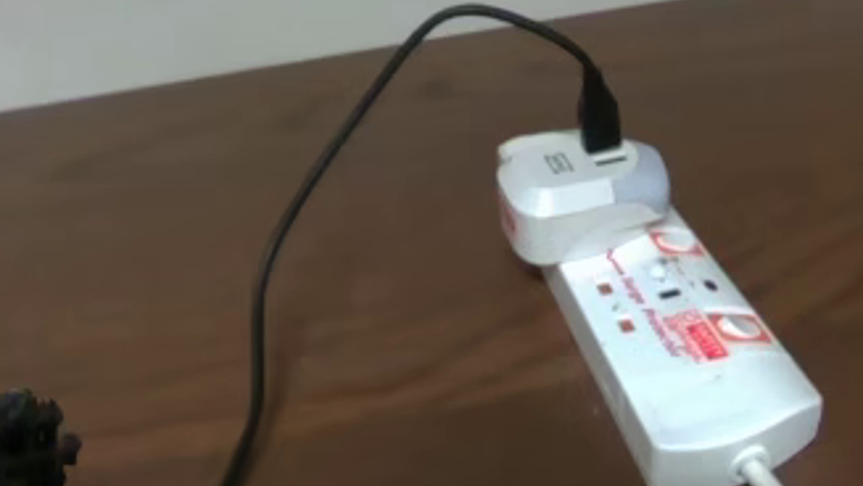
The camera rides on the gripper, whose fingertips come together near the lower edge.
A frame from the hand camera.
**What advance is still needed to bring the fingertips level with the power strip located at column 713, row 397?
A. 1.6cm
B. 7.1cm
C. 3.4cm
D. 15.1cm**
D

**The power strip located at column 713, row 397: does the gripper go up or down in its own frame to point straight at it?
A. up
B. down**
B

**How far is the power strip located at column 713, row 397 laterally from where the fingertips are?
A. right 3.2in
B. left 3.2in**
A

